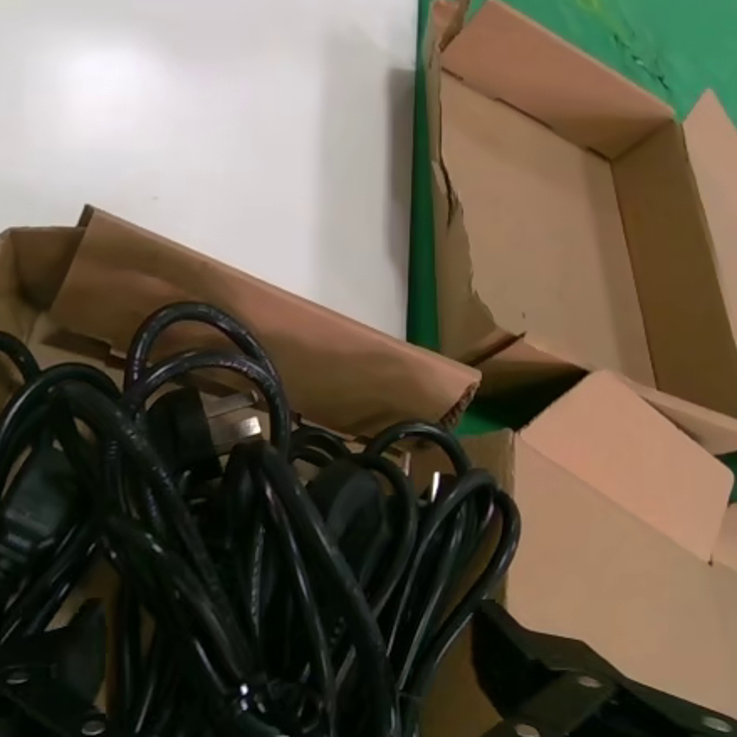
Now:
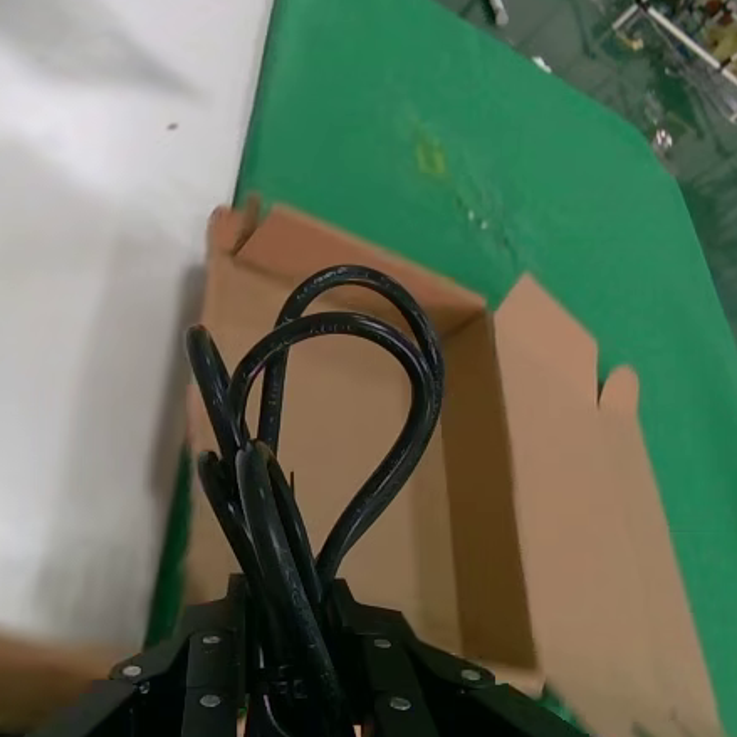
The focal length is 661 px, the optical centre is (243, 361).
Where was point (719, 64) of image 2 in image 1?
out of view
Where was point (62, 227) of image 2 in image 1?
[278, 21]
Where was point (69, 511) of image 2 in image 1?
[325, 265]
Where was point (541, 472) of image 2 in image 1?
[732, 272]
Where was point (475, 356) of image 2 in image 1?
[663, 165]
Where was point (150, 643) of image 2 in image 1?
hidden
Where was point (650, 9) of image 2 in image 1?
out of view
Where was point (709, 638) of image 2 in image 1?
out of view
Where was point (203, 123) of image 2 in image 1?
out of view
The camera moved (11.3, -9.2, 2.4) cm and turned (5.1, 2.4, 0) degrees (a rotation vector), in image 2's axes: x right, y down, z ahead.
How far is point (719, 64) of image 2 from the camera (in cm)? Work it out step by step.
In image 1: out of view, so can't triangulate
Depth ~ 371.6 cm
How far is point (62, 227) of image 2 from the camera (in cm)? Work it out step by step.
In image 1: (278, 21)
Lens distortion: small
Corrected for the turn = (278, 21) rotated by (-5.1, -2.4, 0) degrees = (249, 93)
Disparity in x = 249 - 62 = 187 px
Pixels from centre = 249 - 243 = 6 px
Depth = (focal length * move right - pixels from centre * move ahead) / disparity = (661 * 11.3 - 6 * 2.4) / 187 = (7469.3 - 14.4) / 187 = 7454.9 / 187 = 39.9 cm
